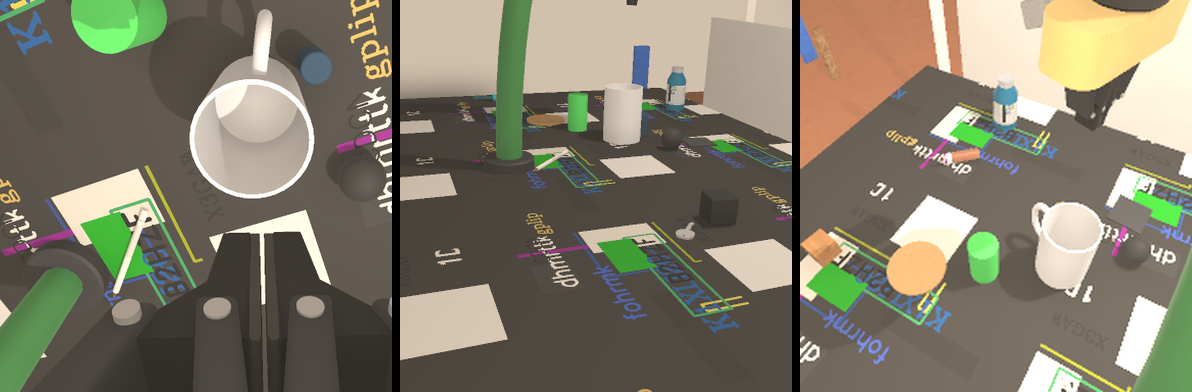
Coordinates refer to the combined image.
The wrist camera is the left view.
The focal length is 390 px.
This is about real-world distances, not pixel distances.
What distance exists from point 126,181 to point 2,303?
24.3 cm

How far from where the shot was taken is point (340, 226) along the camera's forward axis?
382 millimetres

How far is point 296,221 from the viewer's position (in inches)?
15.28

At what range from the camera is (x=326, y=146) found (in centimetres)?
34.7

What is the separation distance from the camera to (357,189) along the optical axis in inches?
12.50

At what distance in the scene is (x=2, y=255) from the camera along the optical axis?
471mm

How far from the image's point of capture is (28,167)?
1.351 ft

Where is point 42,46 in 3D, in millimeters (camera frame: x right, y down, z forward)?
(-130, -128, 354)

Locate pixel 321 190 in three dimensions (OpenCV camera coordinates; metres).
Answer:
(0.124, -0.005, 0.368)

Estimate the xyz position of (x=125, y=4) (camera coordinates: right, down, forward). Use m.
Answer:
(-0.043, -0.120, 0.251)

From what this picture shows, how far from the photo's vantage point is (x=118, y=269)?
454 millimetres

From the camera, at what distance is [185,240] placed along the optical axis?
1.381 feet

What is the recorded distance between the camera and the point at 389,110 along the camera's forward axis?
323 mm
